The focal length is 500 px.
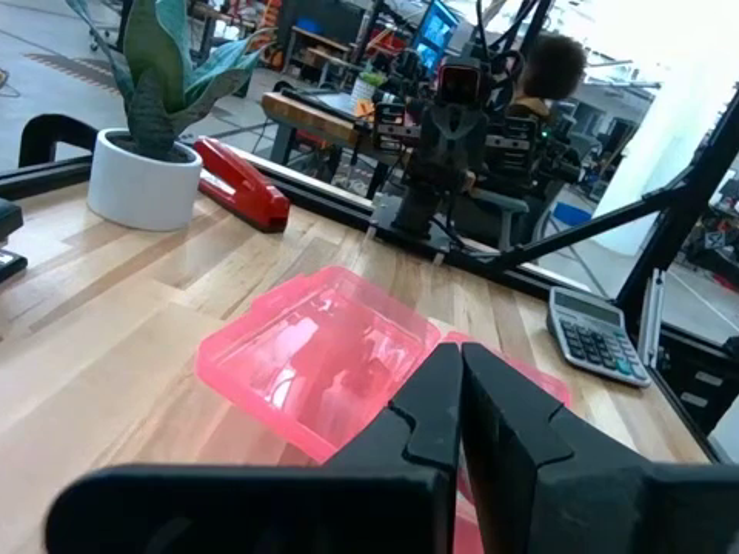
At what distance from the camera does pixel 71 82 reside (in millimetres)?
4072

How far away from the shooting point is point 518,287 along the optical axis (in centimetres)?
75.4

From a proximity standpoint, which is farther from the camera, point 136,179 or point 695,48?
point 695,48

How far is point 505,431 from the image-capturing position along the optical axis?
2.68 inches

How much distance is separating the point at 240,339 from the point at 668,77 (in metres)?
5.08

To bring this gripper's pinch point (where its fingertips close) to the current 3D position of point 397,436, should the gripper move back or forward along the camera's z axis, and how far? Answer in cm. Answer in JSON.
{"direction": "back", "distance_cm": 4.4}

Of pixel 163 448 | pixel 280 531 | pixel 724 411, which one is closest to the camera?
pixel 280 531

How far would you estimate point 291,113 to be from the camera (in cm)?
173.0

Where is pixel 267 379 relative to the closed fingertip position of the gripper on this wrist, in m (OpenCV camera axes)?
(-0.097, 0.057, 0.275)

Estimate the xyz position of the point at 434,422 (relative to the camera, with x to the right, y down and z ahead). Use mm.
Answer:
(9, 20, 67)

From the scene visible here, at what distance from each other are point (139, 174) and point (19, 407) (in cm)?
27.4

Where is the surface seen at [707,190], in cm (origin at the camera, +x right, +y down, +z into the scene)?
(48.0, -12.4, 65.9)

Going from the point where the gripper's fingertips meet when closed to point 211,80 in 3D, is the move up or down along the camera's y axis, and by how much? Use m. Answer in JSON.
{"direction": "up", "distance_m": 0.216}

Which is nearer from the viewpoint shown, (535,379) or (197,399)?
(197,399)

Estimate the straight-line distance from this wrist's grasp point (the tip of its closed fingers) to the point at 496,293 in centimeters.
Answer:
63.2

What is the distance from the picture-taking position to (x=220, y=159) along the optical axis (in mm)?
664

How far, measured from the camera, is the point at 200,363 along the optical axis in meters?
0.36

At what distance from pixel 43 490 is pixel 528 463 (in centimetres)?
27.9

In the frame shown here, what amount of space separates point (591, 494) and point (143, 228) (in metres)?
0.55

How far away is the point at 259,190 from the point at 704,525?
2.088ft

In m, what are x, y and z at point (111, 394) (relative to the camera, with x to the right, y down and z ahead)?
(-0.159, 0.073, 0.325)

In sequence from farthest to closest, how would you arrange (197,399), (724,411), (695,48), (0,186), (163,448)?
(695,48) → (724,411) → (0,186) → (197,399) → (163,448)

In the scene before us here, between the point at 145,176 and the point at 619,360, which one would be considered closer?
the point at 145,176

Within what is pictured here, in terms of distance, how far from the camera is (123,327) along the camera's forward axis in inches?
15.19

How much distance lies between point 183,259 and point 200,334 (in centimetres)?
12.8

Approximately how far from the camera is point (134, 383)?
1.110 ft

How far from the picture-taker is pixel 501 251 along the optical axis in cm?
74.6
